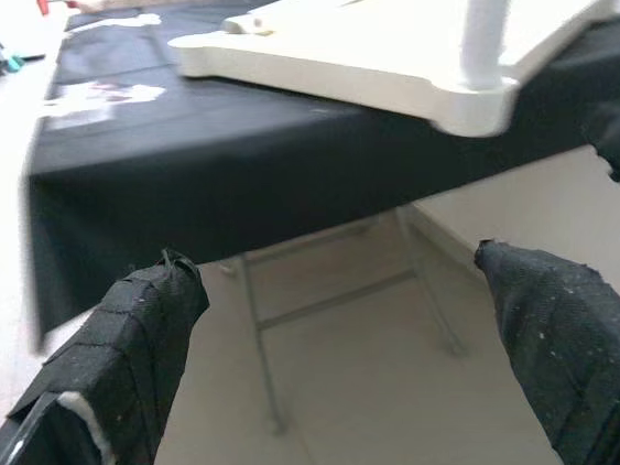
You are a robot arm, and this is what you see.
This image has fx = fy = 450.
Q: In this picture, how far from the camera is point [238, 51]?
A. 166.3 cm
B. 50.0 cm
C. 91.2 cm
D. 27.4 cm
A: B. 50.0 cm
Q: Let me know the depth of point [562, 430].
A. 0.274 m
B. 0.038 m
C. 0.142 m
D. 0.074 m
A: D. 0.074 m
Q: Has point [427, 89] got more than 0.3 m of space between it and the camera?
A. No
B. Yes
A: B. Yes
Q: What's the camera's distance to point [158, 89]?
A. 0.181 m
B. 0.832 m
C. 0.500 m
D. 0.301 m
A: C. 0.500 m
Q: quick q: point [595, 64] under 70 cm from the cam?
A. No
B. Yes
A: B. Yes
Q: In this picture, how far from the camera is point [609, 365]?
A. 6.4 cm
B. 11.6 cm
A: A. 6.4 cm
